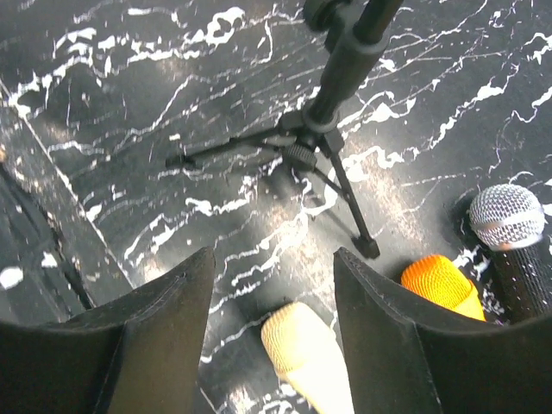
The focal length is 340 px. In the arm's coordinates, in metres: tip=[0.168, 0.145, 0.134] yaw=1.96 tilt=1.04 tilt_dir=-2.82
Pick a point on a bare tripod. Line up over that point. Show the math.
Bare tripod: at (341, 72)
Spot straight below the gripper: (258, 261)
Gap right in the picture ≈ 0.029 m
Gap up in the picture ≈ 0.081 m
Picture right, in the arm's axes = (cos(yaw), sin(yaw)) = (cos(1.96), sin(1.96)) = (-0.379, 0.925)
Picture up, in the arm's axes = (-sin(yaw), cos(yaw)) = (-0.925, -0.379)
Move = gap right × picture right + gap up × picture up = 0.029 × (-0.379, 0.925) + 0.081 × (-0.925, -0.379) = (-0.086, -0.004) m
Target = tip + move = (0.168, 0.145) + (-0.086, -0.004) = (0.082, 0.141) m
Length of the move = √((-0.086)² + (-0.004)²) = 0.086 m
Lined up before moving (within 0.02 m)? 0.086 ≥ 0.02, so no
